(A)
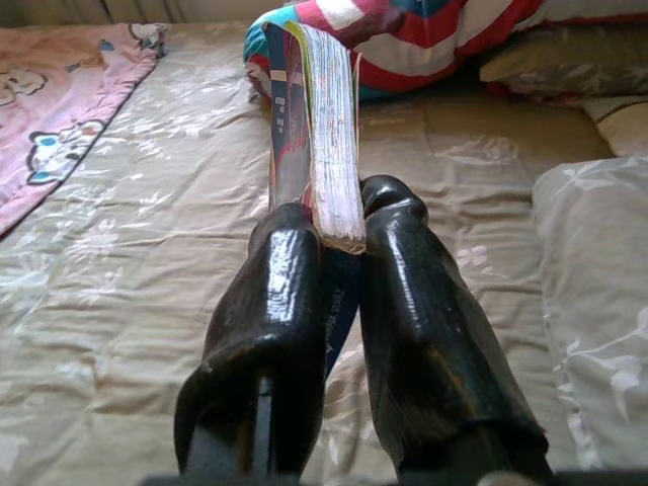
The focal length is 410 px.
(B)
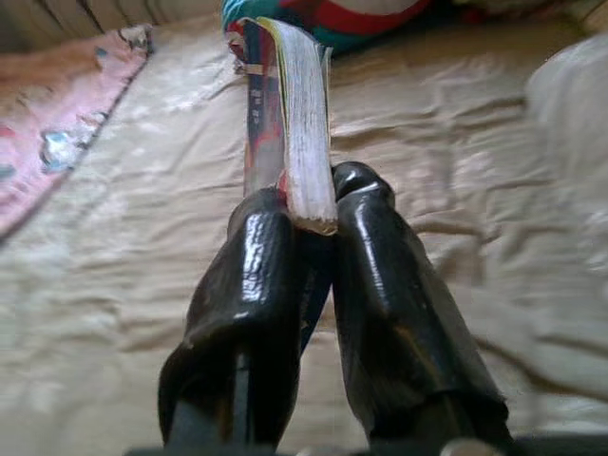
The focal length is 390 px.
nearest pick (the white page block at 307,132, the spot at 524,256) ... The white page block at 307,132.
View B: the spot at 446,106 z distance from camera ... 0.57 m.
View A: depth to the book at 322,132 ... 0.10 m.
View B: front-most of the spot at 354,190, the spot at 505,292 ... The spot at 354,190.
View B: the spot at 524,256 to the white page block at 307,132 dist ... 0.37 m.
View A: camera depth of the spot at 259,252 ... 0.07 m.
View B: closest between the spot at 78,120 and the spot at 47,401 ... The spot at 47,401.
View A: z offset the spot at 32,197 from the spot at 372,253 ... 0.60 m.
